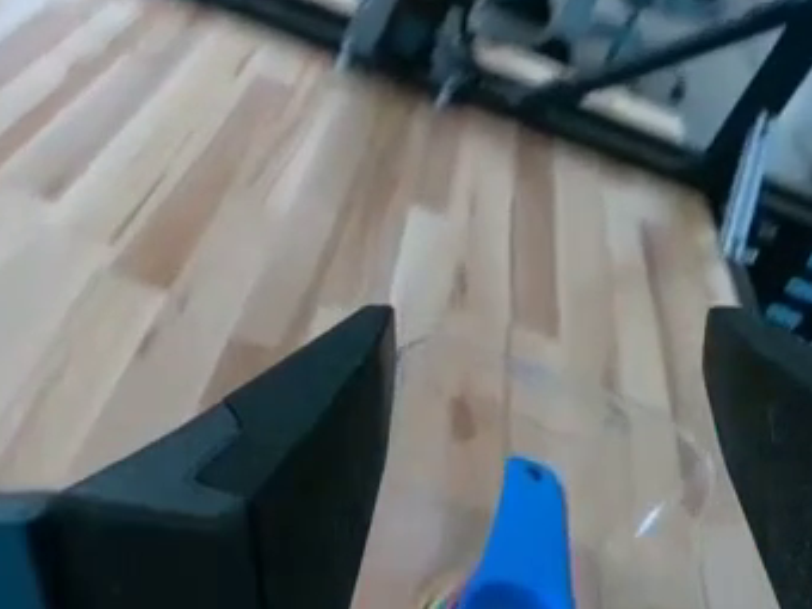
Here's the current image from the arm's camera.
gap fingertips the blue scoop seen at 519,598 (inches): 10.2
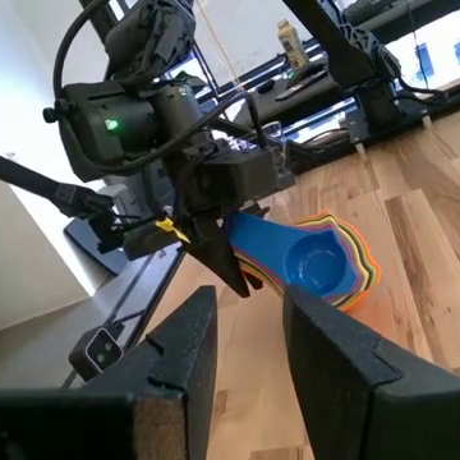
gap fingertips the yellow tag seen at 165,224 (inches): 9.4
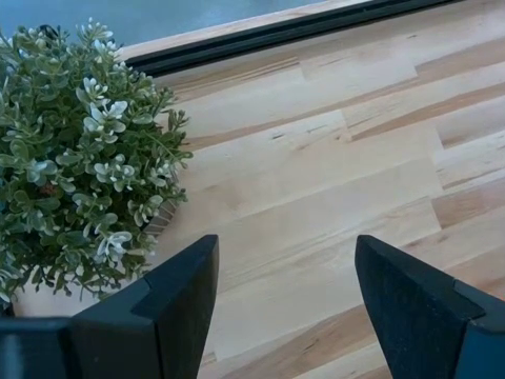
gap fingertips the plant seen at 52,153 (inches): 5.1
